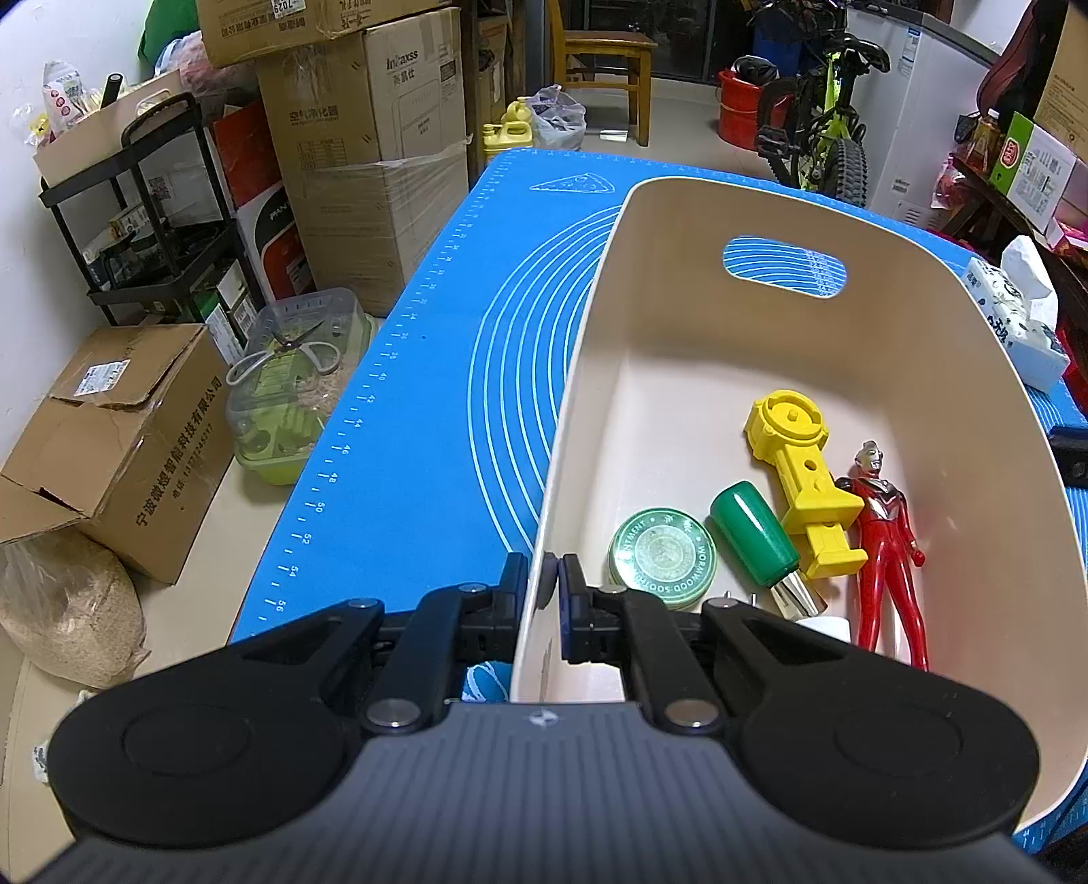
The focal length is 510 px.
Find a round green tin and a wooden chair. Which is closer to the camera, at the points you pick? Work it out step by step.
Round green tin: at (661, 557), depth: about 21.5 cm
Wooden chair: at (612, 39), depth: about 138.8 cm
Compare the depths: 21.5 < 138.8
Answer: round green tin
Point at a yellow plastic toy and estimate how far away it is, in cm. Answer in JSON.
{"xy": [803, 468], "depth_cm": 23.7}
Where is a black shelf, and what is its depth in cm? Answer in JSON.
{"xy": [137, 225], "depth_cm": 66.0}
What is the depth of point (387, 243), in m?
0.88
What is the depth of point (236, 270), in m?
0.82
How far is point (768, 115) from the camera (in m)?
1.33
